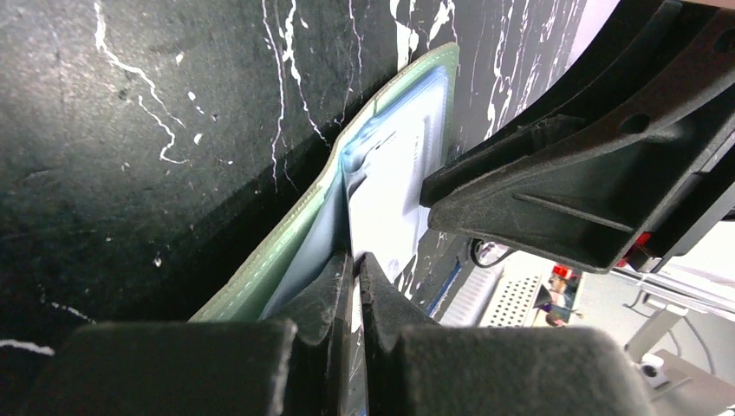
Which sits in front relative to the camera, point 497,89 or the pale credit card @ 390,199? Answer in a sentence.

Checking point 497,89 against the pale credit card @ 390,199, the one with less depth is the pale credit card @ 390,199.

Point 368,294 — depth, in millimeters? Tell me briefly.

The range from the camera to point 368,294 is 97 mm.

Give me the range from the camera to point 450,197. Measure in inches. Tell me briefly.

Point 450,197 sits 6.0 in from the camera.

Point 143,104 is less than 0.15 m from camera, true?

yes

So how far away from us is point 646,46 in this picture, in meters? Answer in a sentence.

In this image, the depth of point 646,46 is roughly 0.146 m.

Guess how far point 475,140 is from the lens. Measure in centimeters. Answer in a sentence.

Seen from the camera, point 475,140 lies at a depth of 27.7 cm.

